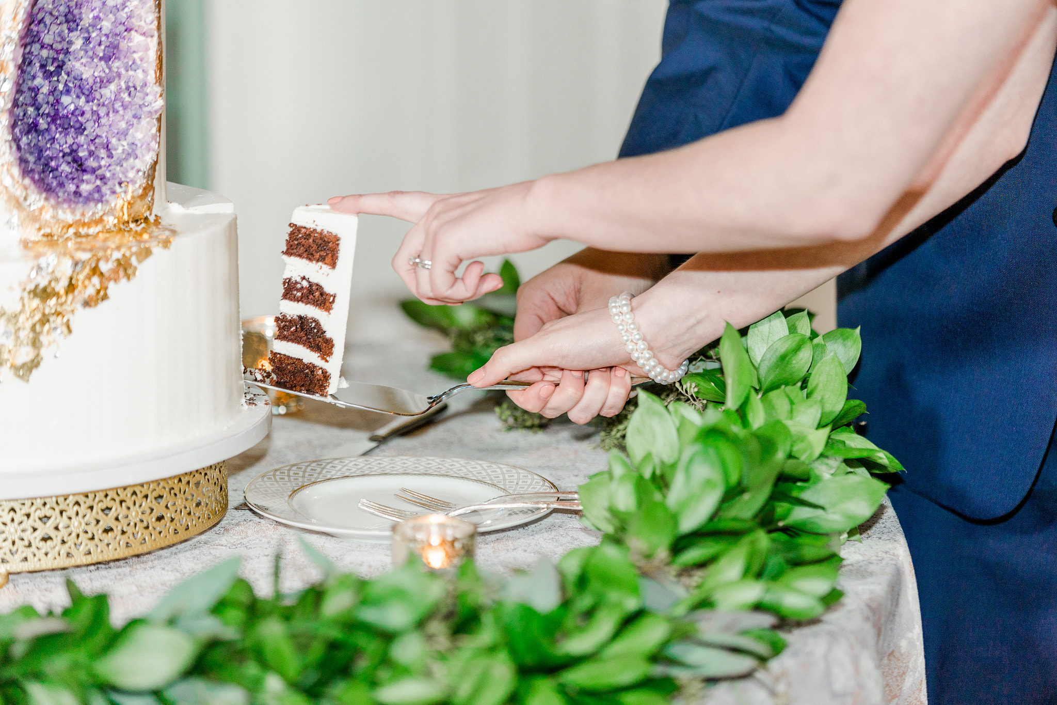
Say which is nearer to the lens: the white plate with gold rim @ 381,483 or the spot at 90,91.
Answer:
The spot at 90,91 is nearer the lens.
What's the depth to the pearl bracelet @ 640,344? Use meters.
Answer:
Its depth is about 0.935 meters.
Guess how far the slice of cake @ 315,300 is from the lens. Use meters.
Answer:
That's 0.936 meters.
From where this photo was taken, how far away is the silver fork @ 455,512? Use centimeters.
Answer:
The depth is 85.2 centimeters.
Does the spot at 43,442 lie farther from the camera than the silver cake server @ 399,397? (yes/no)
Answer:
No
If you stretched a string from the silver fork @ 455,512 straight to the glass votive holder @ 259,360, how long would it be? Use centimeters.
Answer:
I'd say 26.8 centimeters.
